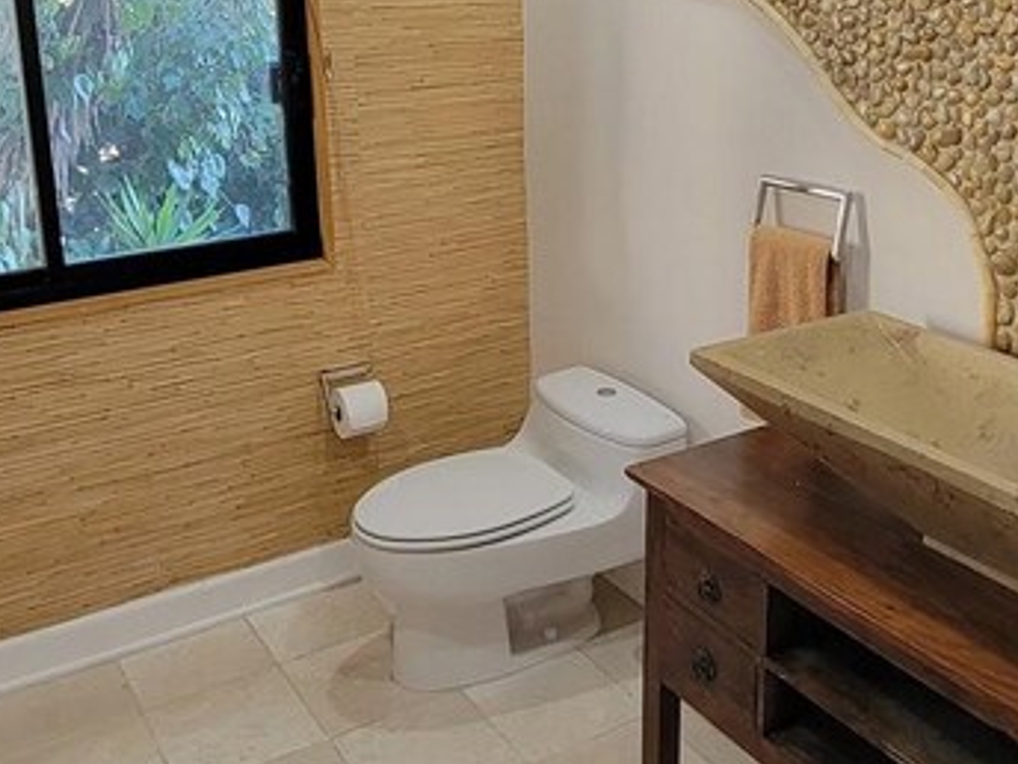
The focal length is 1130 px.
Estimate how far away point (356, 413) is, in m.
2.71
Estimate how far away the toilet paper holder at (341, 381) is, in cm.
277.5
